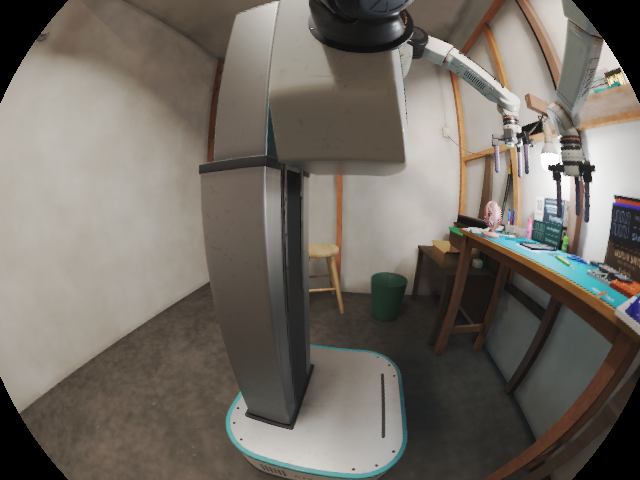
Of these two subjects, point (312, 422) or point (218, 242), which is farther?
point (312, 422)

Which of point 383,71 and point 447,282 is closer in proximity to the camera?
point 383,71

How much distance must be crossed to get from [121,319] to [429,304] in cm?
226.0

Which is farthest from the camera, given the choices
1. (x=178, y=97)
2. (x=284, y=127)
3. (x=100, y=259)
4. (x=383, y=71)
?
(x=178, y=97)

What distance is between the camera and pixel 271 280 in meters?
0.305

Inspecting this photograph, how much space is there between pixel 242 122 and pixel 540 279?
730mm

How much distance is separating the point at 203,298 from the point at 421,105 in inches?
93.97

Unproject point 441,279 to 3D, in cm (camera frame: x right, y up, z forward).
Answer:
(104.0, -33.8, 156.5)

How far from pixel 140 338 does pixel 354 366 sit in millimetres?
1323

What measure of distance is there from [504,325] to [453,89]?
1767 mm

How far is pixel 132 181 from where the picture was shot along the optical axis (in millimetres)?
955

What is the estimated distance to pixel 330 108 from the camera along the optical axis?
0.677 feet

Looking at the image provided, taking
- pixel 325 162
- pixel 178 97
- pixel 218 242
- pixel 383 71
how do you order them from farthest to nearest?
pixel 178 97 → pixel 218 242 → pixel 325 162 → pixel 383 71

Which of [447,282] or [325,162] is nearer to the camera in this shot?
[325,162]

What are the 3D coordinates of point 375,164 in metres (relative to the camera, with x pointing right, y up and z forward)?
(0.076, 0.103, 0.268)

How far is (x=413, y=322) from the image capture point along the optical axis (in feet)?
4.119

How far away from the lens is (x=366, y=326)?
1.257 meters

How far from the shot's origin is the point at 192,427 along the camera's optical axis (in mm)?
473

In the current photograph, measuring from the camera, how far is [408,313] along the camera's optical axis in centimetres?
137.1

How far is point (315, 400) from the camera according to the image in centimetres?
48.7

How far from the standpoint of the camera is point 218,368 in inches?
33.00

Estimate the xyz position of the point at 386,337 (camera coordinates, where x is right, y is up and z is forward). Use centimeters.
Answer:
(40.2, -59.0, 113.1)

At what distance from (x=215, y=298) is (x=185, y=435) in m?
0.731
